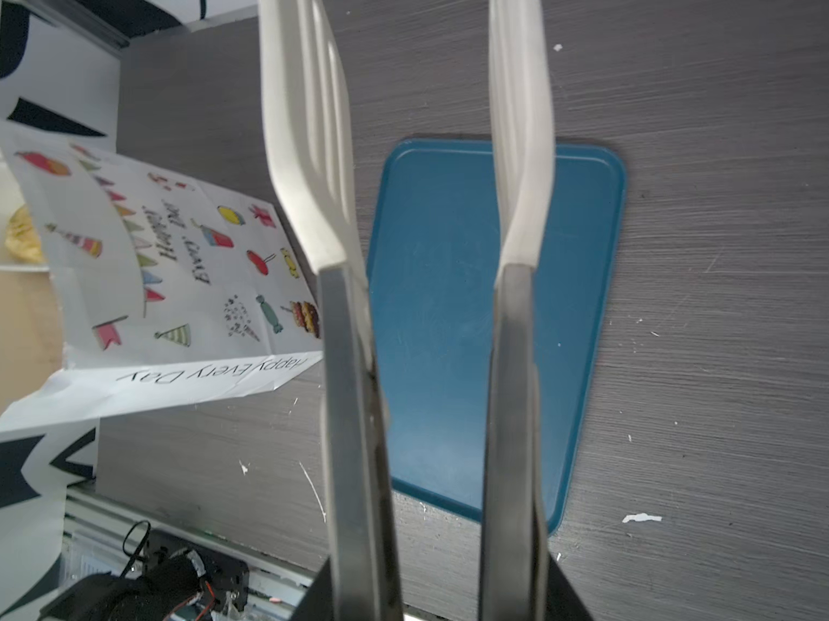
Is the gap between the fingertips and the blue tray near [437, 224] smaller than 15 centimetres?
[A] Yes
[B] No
B
